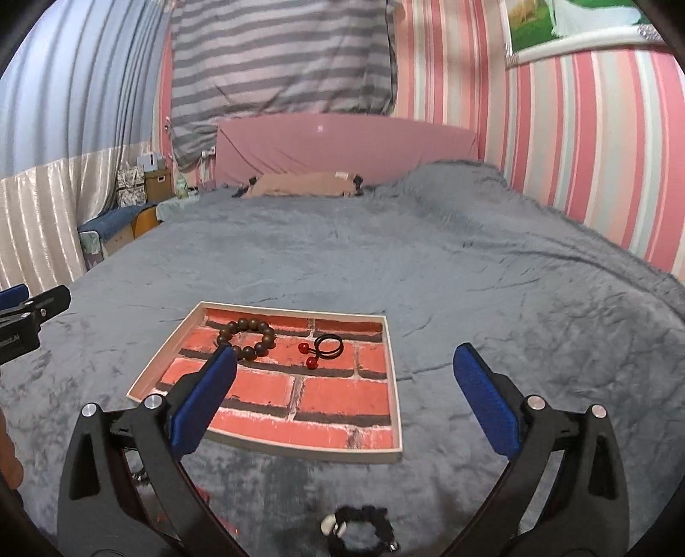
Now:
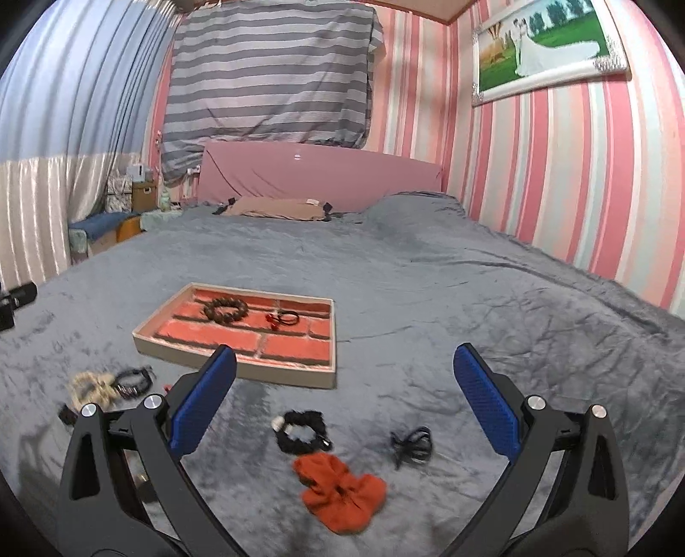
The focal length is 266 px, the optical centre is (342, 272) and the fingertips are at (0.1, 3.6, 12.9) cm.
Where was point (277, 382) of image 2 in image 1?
[322, 459]
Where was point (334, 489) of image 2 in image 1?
out of view
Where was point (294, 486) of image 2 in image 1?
out of view
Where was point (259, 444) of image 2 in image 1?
[304, 553]
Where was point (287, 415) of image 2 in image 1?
[338, 513]
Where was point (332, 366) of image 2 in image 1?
[396, 427]
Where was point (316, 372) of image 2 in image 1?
[376, 452]
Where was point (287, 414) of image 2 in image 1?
[339, 510]
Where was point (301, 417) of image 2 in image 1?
[358, 515]
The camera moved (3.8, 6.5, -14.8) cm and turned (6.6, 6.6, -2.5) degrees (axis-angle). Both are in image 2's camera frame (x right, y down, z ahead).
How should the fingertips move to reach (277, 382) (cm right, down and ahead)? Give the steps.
Match in image 1: (322, 459)
Lens distortion: too large to triangulate
Estimated depth ≈ 34.5 cm
Right of the camera ≈ -9.2 cm
Down from the camera ≈ 15.5 cm
Offset = (right, down, depth) − fingertips = (-9.2, 15.5, 34.5) − (0.1, 3.6, 12.9) = (-9.3, 11.9, 21.6) cm
Between the fingers? no
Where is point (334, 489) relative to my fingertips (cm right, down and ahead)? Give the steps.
Match in image 1: out of view, so can't triangulate
Estimated depth ≈ 16.6 cm
Right of the camera ≈ -0.7 cm
Down from the camera ≈ 18.1 cm
Offset = (right, down, depth) − fingertips = (-0.7, 18.1, 16.6) − (0.1, 3.6, 12.9) = (-0.8, 14.5, 3.7) cm
Between the fingers? no
